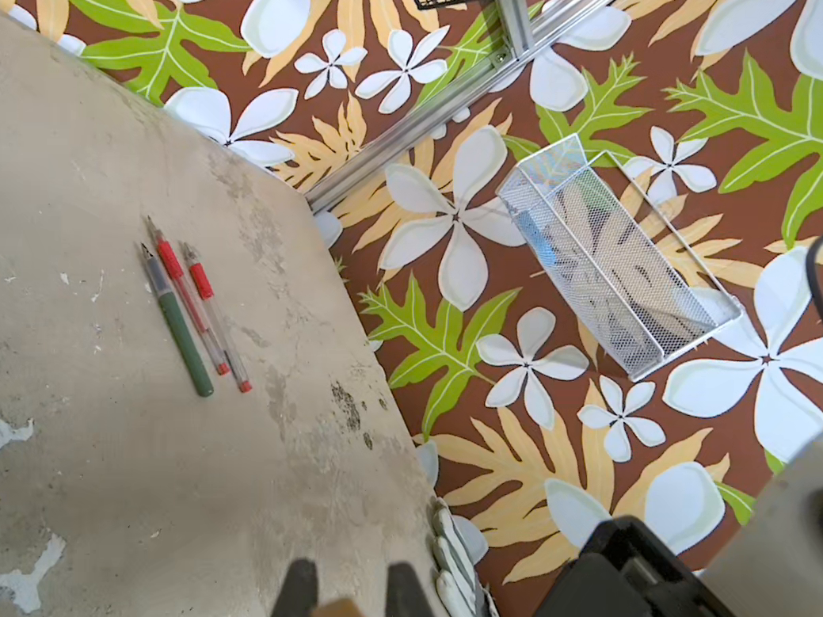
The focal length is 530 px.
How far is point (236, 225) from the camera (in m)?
0.587
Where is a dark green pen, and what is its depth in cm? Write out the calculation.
Location: (149, 257)
Endpoints: (144, 244), (207, 396)
Apparent size = √((207 - 144)² + (396 - 244)²) = 165 px
Real size ≈ 12.3 cm
Depth = focal length × real size / apparent size = 530 × 12.3 / 165 = 39.5 cm
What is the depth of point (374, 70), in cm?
72.2
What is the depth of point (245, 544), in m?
0.360
